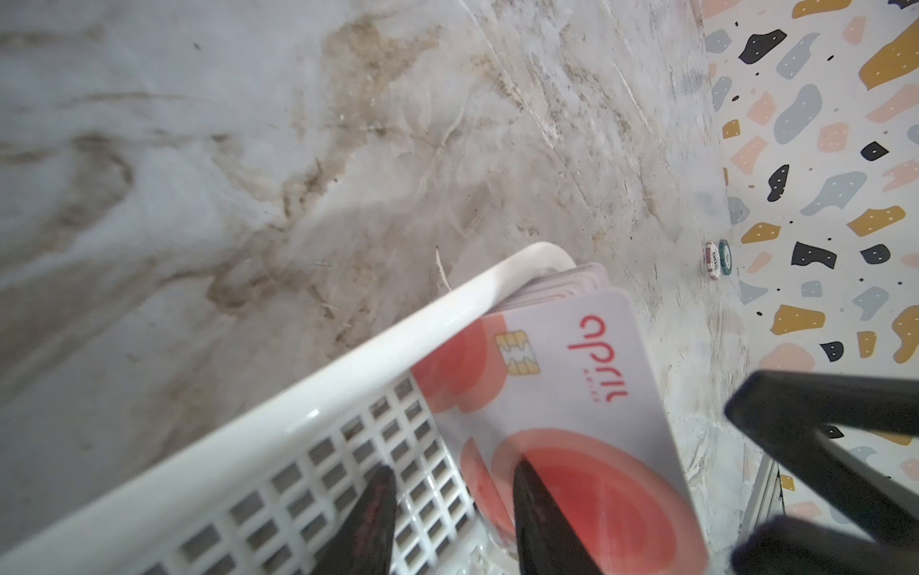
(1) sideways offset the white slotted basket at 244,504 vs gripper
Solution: left 0.049 m
